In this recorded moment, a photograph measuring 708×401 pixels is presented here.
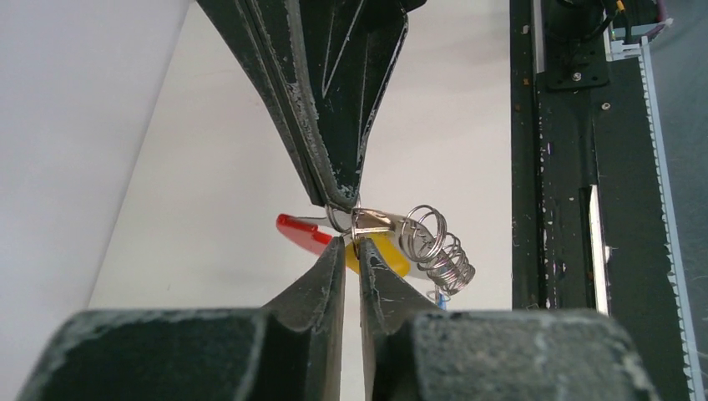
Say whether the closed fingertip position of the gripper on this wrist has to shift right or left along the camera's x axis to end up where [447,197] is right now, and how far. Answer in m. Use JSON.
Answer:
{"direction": "right", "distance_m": 0.124}

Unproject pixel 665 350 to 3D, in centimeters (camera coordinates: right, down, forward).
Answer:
(30.5, 14.7, 35.1)

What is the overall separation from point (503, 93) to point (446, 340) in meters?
0.540

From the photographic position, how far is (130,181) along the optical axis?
0.712 metres

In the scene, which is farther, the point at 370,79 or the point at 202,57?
the point at 202,57

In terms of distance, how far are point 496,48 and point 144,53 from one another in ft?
2.277

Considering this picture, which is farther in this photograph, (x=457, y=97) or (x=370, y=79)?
(x=457, y=97)

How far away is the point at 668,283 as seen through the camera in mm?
367

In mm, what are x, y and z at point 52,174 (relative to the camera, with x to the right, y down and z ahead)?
(-507, -46, 593)

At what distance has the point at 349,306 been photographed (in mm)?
478

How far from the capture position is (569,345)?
0.104 feet

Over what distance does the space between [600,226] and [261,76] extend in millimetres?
432

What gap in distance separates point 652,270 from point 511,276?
139 mm

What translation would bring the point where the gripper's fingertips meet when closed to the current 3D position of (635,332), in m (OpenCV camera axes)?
(0.288, 0.115, 0.214)

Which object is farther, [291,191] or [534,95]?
[291,191]

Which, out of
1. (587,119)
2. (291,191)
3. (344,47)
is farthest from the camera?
(291,191)

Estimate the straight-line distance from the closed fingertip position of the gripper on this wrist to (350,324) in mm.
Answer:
352

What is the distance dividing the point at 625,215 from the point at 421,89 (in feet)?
1.032

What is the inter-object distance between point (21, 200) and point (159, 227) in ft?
0.641

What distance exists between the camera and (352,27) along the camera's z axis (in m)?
0.124

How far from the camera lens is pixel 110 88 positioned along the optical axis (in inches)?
26.86

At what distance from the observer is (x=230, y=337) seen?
1.28 inches

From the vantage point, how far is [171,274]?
59.9 cm

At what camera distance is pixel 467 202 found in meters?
0.472

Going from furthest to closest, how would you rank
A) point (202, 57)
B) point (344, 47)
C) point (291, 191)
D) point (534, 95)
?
1. point (202, 57)
2. point (291, 191)
3. point (534, 95)
4. point (344, 47)

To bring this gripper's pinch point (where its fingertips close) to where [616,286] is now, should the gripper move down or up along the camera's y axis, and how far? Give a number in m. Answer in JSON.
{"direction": "down", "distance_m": 0.073}

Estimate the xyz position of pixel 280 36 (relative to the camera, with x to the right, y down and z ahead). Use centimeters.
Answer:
(-2.1, -4.7, 10.3)
